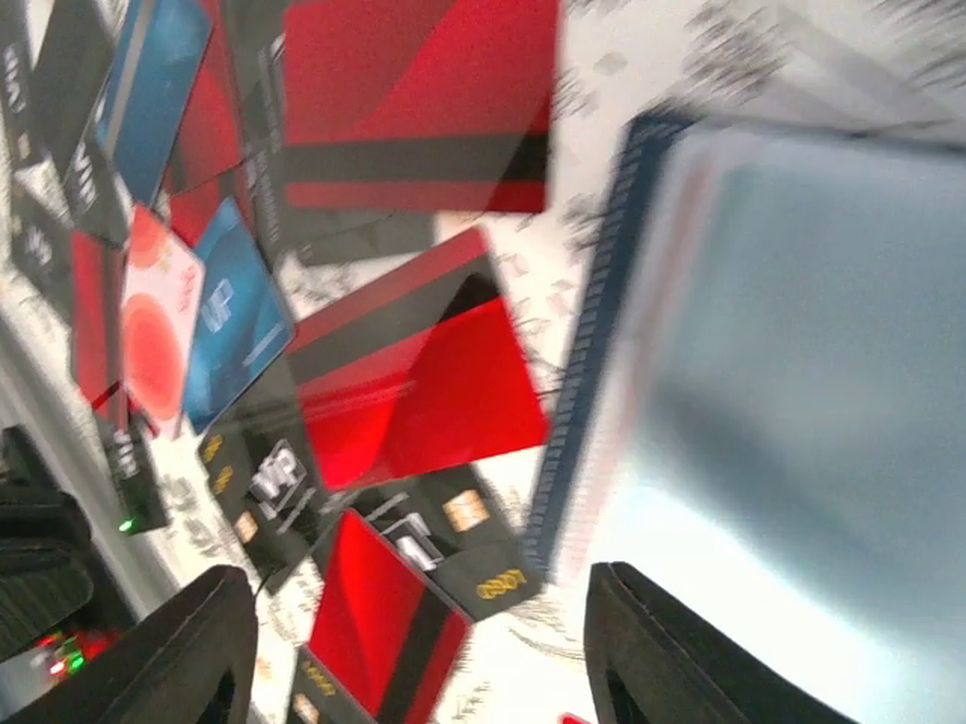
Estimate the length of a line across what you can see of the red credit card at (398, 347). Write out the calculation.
Physical size ≈ 5.4 cm
Endpoints: (375, 279), (440, 468)
Size in pixels = √((440 - 375)² + (468 - 279)²) = 200 px
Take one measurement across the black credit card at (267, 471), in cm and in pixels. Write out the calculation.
Physical size ≈ 6.0 cm
Endpoints: (238, 401), (303, 559)
Size in pixels = √((303 - 238)² + (559 - 401)²) = 171 px
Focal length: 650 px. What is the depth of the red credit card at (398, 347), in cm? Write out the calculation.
Distance from the camera = focal length · physical size / size in pixels = 650 · 5.4 / 200 = 17.6 cm
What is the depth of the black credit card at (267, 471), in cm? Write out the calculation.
Distance from the camera = focal length · physical size / size in pixels = 650 · 6.0 / 171 = 22.8 cm
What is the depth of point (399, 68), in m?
0.159
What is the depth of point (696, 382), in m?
0.126
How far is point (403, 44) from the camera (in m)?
0.157
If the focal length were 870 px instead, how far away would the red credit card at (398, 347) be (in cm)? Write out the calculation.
Distance from the camera = focal length · physical size / size in pixels = 870 · 5.4 / 200 = 23.5 cm
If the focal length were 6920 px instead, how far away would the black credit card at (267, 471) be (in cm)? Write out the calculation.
Distance from the camera = focal length · physical size / size in pixels = 6920 · 6.0 / 171 = 242.8 cm
